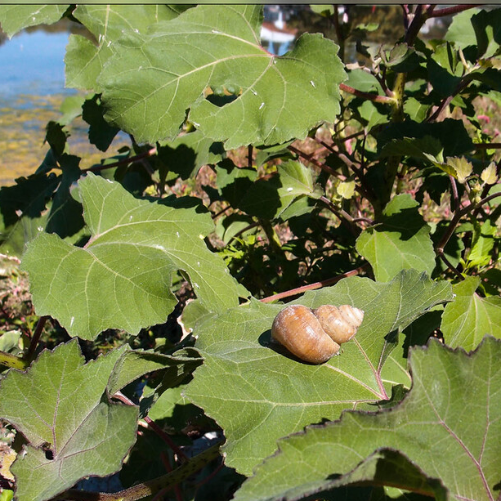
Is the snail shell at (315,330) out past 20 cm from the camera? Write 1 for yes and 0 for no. 1
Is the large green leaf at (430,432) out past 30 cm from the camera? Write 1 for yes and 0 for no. 0
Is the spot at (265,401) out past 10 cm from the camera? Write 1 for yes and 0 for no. 1
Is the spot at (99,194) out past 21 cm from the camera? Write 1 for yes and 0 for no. 1
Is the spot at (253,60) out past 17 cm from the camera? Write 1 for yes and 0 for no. 1
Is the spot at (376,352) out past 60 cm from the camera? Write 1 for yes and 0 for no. 0
